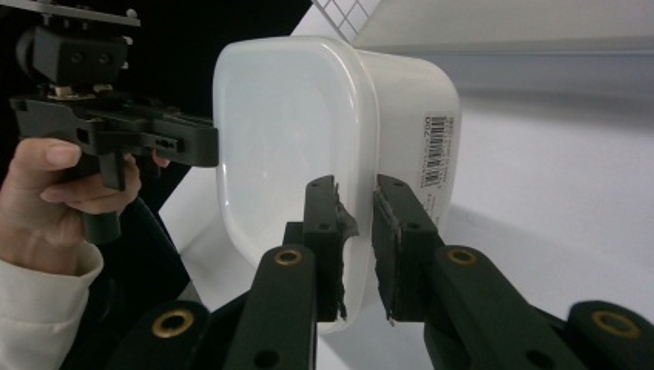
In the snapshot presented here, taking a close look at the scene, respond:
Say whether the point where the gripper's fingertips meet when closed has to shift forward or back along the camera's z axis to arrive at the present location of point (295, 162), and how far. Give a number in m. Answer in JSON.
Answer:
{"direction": "forward", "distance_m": 0.032}

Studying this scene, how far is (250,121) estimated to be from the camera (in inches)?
6.87

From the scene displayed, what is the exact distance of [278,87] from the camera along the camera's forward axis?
0.143m

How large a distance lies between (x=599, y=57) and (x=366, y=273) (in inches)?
8.20

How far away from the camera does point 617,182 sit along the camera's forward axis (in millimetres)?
164

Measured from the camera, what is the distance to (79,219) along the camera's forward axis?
0.253 meters

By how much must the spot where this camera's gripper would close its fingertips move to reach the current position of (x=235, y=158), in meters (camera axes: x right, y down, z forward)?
(-0.061, -0.022, 0.080)

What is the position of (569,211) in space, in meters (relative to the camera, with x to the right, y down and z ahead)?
(0.125, 0.014, 0.171)

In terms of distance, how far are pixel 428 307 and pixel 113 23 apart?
25.4cm

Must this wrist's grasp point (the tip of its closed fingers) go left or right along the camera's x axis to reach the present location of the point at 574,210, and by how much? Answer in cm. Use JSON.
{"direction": "right", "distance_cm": 11.8}

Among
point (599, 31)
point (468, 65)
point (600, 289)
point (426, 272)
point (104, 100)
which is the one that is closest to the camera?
point (426, 272)

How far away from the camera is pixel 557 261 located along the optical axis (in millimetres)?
164

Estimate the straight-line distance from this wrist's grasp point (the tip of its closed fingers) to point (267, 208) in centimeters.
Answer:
7.4

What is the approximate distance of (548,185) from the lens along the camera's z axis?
0.601 ft

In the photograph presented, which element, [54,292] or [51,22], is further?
[54,292]

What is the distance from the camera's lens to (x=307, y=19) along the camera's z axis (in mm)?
507

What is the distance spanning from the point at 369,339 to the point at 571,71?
208 mm

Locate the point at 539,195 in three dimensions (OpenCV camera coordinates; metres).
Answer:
(0.118, 0.006, 0.184)

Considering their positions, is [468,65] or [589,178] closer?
[589,178]

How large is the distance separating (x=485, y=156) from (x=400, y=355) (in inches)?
5.24

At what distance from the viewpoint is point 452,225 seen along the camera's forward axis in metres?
0.207

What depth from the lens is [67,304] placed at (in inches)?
11.16

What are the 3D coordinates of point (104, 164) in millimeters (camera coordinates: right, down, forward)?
(-137, -13, 205)

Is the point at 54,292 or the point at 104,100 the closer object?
the point at 104,100

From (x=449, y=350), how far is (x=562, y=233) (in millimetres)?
142

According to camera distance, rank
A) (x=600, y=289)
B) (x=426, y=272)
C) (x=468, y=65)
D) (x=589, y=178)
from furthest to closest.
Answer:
(x=468, y=65) > (x=589, y=178) > (x=600, y=289) > (x=426, y=272)

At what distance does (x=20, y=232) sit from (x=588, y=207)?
363 millimetres
